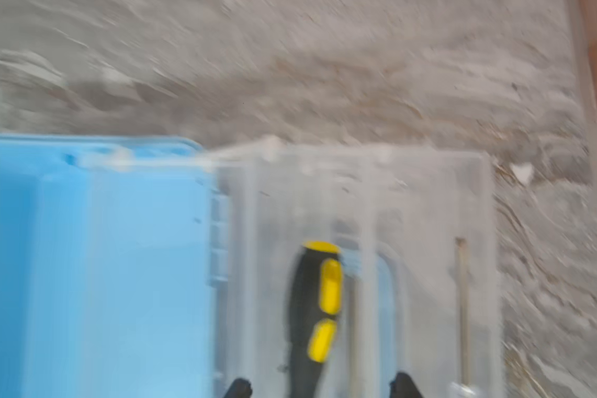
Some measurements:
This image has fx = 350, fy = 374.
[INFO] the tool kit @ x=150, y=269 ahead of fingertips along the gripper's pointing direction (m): 0.165
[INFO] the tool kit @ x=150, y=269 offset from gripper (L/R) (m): left 0.125
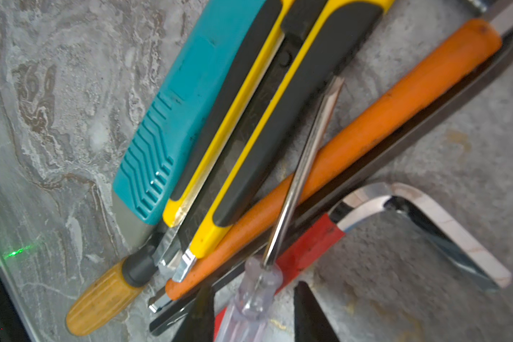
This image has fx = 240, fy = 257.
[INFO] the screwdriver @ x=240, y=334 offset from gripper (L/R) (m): left 0.002
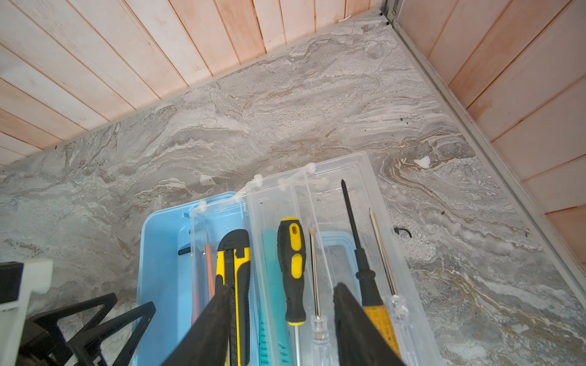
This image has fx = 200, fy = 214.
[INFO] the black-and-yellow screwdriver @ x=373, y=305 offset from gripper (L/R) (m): right 0.078
